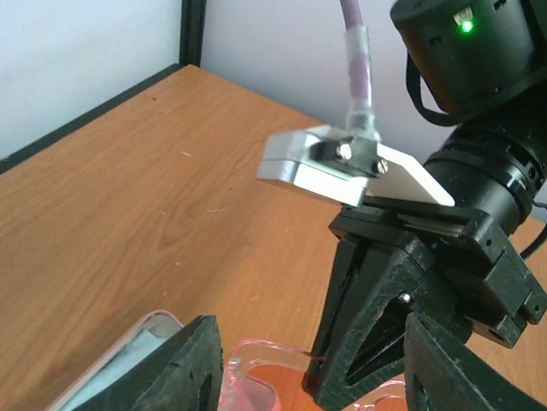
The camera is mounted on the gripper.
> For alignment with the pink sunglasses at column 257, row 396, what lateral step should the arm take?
My estimate is 1.6 in left.
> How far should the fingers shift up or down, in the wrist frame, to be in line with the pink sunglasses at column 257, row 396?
7.0 in down in the tool frame.
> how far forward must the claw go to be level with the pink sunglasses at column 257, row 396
4.8 in.
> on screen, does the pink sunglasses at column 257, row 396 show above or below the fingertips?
In the photo, the pink sunglasses at column 257, row 396 is below the fingertips.
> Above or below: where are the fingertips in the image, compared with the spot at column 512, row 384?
The fingertips appear above the spot at column 512, row 384 in the image.
